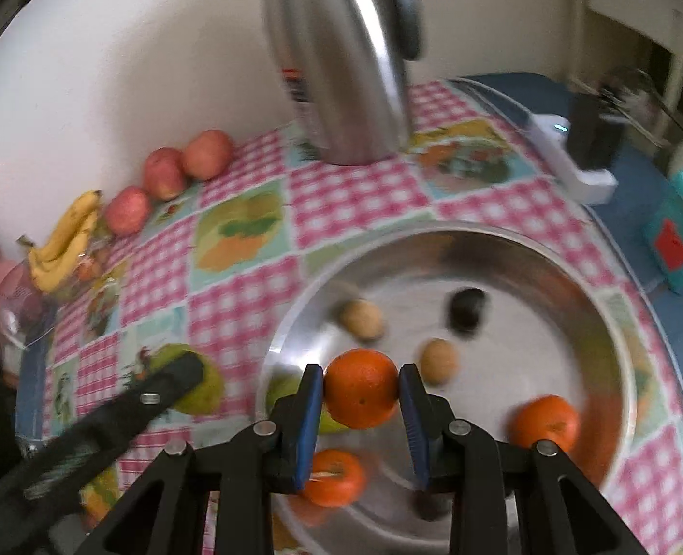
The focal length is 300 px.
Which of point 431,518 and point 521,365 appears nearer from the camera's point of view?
point 431,518

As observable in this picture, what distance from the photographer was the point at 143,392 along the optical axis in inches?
3.88

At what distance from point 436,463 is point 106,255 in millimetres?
521

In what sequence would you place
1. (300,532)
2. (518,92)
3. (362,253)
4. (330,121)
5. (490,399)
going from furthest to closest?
(518,92) > (330,121) > (362,253) > (490,399) > (300,532)

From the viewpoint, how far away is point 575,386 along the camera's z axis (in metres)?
0.138

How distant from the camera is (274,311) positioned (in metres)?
0.234

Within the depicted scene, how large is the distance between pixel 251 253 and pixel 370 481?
218mm

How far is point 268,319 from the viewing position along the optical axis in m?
0.232

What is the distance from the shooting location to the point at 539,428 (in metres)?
0.116

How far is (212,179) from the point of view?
37.5 centimetres

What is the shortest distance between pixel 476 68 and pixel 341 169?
1.029 ft

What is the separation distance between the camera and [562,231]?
7.76 inches

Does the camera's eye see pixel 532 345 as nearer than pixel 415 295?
Yes

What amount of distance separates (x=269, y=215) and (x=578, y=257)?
0.287 metres

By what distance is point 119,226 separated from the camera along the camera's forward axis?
34.8 cm

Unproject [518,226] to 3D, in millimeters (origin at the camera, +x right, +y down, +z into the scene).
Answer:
(145, -44, 212)

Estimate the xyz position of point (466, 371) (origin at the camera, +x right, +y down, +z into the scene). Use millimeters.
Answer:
(81, 60, 172)

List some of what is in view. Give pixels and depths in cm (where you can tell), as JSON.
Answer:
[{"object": "dark fruit", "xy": [466, 308], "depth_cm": 17.2}, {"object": "green fruit", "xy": [210, 385]}, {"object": "steel tray", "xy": [601, 313], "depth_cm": 12.9}, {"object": "white power strip", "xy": [586, 186], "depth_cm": 18.8}]
